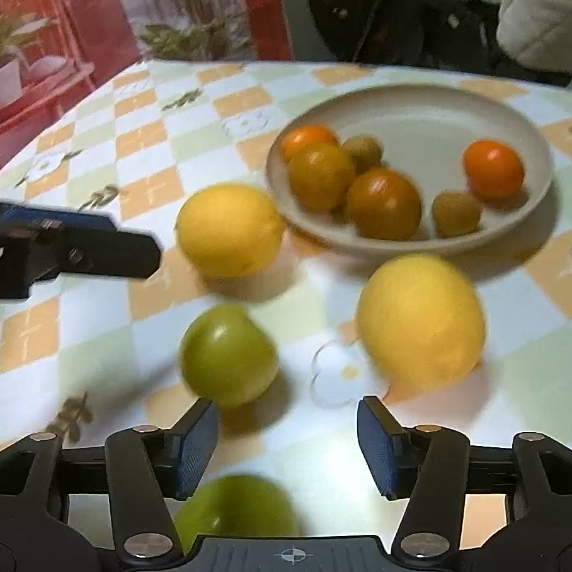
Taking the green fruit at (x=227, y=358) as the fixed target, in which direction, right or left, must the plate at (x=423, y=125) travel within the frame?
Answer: Left.
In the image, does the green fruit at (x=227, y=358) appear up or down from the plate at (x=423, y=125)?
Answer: Down.
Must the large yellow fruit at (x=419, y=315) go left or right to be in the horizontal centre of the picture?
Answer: Left.
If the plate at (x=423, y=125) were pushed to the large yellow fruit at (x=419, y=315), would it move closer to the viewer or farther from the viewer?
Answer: Closer.
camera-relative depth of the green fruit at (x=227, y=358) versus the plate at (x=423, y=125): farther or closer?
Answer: Closer.
